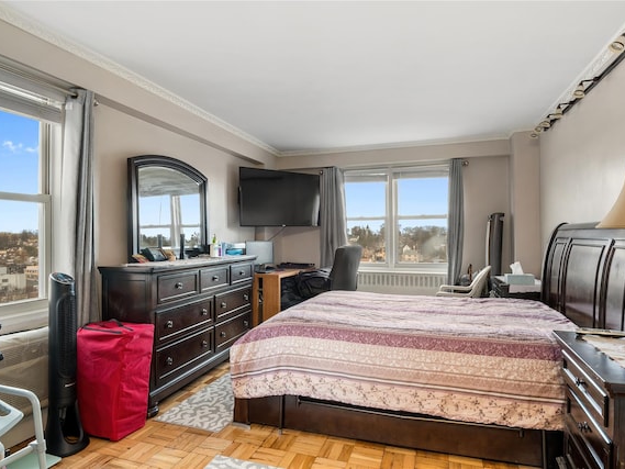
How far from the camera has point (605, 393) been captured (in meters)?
1.26

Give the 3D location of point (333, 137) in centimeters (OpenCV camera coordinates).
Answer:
(28, -128, 488)

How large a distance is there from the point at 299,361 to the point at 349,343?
339mm

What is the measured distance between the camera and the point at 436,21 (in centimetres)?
221

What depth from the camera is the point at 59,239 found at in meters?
2.59

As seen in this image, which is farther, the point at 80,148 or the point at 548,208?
the point at 548,208

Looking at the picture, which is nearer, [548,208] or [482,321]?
[482,321]

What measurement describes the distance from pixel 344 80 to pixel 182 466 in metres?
2.93

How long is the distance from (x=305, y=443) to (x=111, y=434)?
120 centimetres

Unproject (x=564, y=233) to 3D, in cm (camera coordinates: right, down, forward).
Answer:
(214, -1, 309)

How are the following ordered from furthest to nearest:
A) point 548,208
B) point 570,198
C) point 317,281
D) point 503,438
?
1. point 317,281
2. point 548,208
3. point 570,198
4. point 503,438

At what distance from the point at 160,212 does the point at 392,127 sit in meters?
2.77

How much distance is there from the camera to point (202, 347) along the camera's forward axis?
3.28 metres

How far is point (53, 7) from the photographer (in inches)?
82.1

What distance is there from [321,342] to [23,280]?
200 centimetres

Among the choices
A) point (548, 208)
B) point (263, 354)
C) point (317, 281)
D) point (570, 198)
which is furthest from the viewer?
point (317, 281)

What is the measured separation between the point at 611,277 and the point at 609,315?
0.23m

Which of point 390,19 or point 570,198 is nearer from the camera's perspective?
point 390,19

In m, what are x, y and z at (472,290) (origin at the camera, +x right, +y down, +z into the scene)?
(1.64, 0.57, 3.73)

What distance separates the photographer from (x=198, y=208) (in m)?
4.05

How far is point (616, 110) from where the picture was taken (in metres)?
2.46

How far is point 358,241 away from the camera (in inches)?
225

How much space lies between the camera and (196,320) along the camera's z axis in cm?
319
